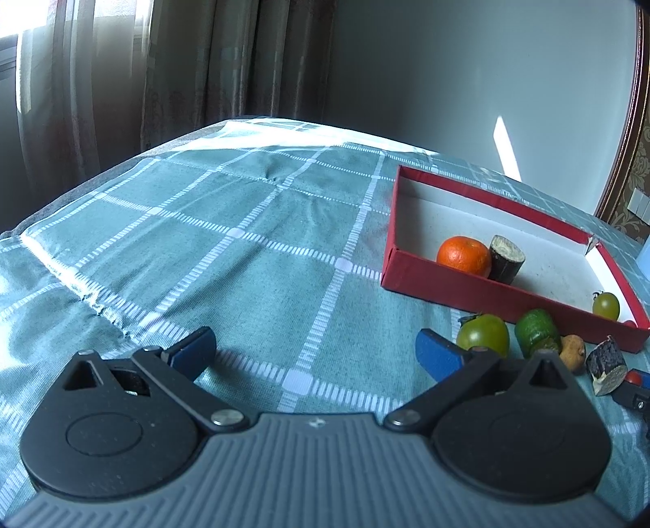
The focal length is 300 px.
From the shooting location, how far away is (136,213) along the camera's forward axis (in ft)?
0.806

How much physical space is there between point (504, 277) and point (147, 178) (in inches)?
14.92

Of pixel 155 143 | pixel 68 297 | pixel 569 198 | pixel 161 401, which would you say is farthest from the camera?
pixel 569 198

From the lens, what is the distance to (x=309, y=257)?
227 mm

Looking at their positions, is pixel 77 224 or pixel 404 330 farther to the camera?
pixel 77 224

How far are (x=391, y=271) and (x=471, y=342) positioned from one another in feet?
0.237

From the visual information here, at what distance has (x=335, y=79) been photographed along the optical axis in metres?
1.134

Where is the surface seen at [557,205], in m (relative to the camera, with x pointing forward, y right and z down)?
(0.497, 0.522, -0.113)

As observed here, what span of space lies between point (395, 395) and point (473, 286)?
9.3 cm

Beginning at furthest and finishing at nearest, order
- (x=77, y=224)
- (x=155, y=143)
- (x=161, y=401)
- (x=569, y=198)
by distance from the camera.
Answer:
1. (x=569, y=198)
2. (x=155, y=143)
3. (x=77, y=224)
4. (x=161, y=401)

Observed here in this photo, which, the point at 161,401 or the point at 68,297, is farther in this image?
the point at 68,297

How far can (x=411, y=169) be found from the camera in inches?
13.07

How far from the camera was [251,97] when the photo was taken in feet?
2.892

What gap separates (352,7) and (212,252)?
1.280 m

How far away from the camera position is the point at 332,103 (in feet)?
3.924

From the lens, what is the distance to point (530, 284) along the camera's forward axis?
23.8 centimetres

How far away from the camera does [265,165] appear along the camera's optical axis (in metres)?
0.364

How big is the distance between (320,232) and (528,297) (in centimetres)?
17.4

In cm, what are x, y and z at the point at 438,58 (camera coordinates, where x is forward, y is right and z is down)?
(89.6, 45.7, -75.1)

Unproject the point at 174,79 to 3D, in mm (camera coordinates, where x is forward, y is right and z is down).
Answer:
(669, -398, -495)

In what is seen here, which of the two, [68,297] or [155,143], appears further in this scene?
[155,143]

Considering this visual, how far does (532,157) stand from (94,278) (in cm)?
124.7

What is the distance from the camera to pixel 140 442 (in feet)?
0.150
